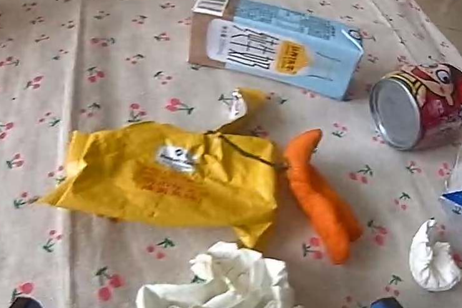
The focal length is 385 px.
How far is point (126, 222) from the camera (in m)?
0.207
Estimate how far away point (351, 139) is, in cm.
25.3
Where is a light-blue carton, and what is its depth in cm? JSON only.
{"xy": [274, 48], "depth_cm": 24.6}
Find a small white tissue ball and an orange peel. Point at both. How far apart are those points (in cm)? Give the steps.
Small white tissue ball: pixel (433, 257), depth ≈ 19.4 cm
Orange peel: pixel (321, 198), depth ≈ 20.1 cm
Difference in the image plane ≈ 7.9 cm
Depth difference = 20.1 − 19.4 = 0.7 cm
Straight-line distance = √(difference in the image plane² + depth difference²) = √(7.9² + 0.7²) = 7.9 cm
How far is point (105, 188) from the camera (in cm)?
19.0
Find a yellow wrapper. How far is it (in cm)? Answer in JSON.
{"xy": [168, 182], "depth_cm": 20.3}
